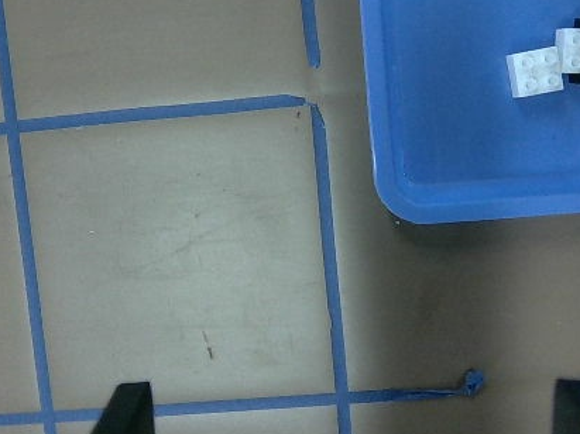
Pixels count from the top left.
How do I get my jaws over to the white block located at (535, 73)? Need all three directions. Answer in cm. No need to be exact.
Answer:
About 15 cm to the right, 8 cm up and 32 cm forward.
